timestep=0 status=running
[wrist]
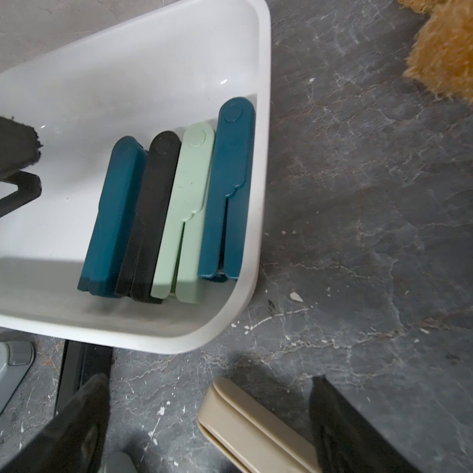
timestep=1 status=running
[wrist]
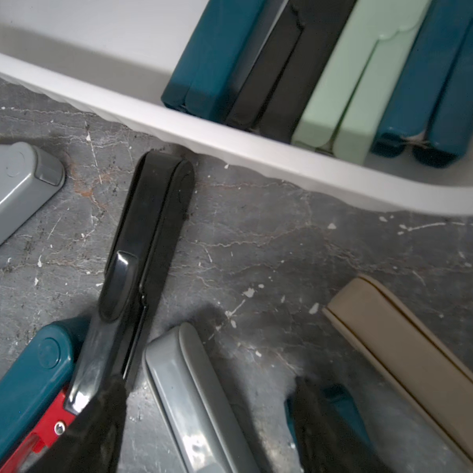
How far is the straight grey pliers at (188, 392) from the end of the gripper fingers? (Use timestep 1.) ~44 mm.
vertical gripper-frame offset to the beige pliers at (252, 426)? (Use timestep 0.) Down 71 mm.
